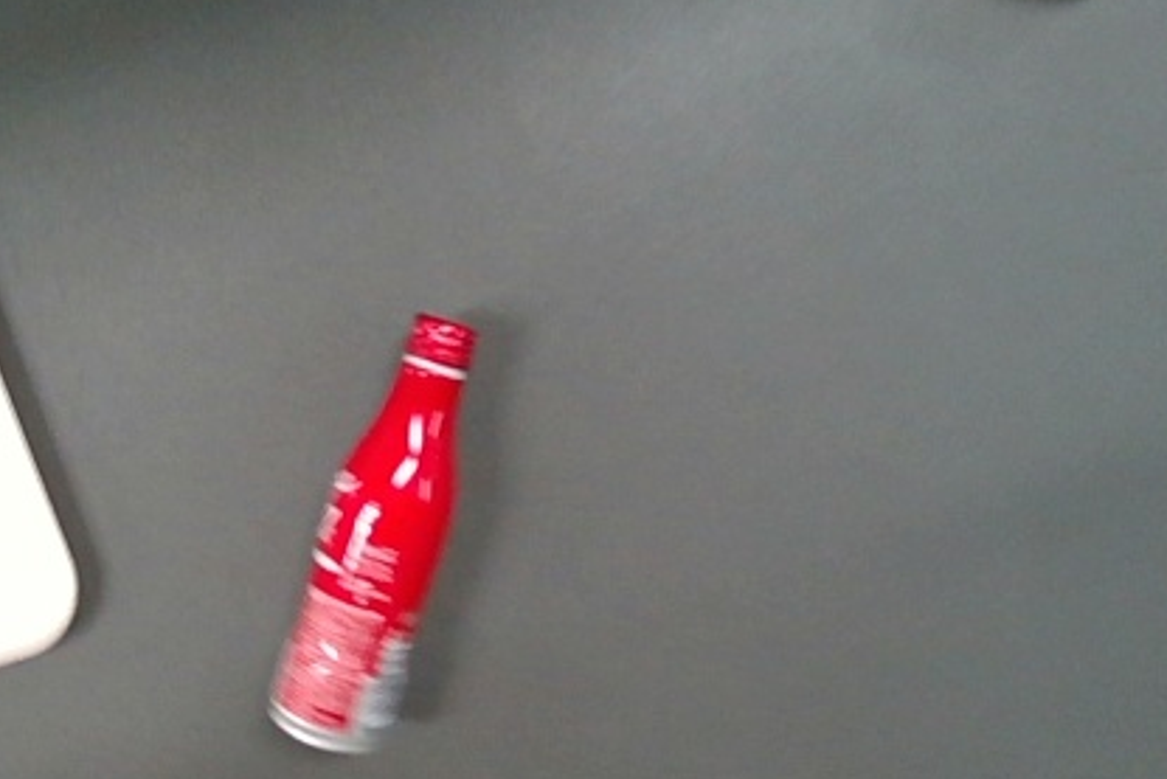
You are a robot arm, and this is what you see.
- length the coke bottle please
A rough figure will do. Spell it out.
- one hundred eighty-five millimetres
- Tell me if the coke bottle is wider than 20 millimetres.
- yep
